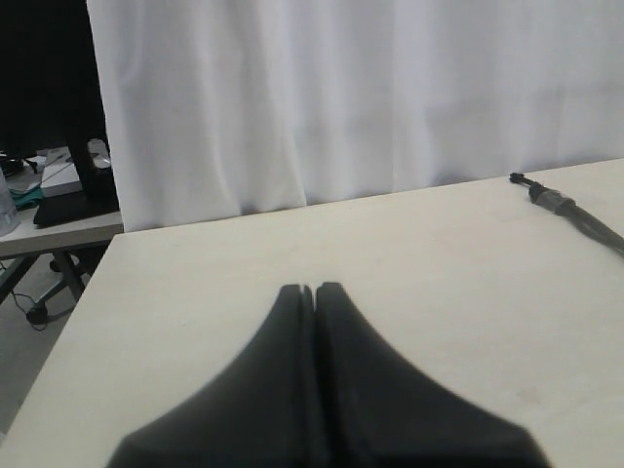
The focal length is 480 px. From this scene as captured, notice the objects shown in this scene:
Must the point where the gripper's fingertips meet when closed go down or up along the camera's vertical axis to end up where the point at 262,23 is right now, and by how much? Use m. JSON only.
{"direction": "up", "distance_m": 0.257}

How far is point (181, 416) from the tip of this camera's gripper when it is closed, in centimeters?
6.1

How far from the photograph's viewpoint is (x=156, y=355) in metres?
0.439

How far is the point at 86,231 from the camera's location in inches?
28.21

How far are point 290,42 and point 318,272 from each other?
289 mm

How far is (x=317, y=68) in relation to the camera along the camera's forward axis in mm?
622

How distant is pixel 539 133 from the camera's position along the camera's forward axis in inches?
27.84

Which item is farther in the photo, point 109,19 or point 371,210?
point 371,210

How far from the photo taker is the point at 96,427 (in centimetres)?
37.0

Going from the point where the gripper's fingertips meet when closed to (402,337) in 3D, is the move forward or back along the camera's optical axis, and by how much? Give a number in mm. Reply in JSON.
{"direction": "forward", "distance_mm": 303}

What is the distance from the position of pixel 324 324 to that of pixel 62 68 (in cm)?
70.5

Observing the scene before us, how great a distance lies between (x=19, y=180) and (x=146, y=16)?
55.3 cm

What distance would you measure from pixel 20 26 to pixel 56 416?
0.515 metres

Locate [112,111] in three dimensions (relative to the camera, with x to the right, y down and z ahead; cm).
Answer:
(-24.6, -12.5, 60.2)

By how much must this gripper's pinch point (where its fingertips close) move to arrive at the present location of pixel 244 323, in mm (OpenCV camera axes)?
(-66, 76, 347)

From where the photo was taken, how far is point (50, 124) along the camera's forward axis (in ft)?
2.363

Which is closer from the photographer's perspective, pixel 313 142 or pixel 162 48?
pixel 162 48

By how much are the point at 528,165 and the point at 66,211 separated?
0.714 m

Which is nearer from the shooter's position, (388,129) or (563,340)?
(563,340)

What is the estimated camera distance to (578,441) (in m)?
0.314

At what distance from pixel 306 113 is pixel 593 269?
38.1cm

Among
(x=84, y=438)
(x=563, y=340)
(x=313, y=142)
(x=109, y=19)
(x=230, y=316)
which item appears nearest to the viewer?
(x=84, y=438)

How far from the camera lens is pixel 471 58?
25.43 inches

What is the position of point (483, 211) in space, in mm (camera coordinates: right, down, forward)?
(225, -2, 627)

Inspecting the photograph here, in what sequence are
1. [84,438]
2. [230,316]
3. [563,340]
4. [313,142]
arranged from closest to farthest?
1. [84,438]
2. [563,340]
3. [230,316]
4. [313,142]

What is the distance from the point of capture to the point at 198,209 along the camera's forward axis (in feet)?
2.220

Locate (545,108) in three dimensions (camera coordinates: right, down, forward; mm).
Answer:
(336, -148, 692)
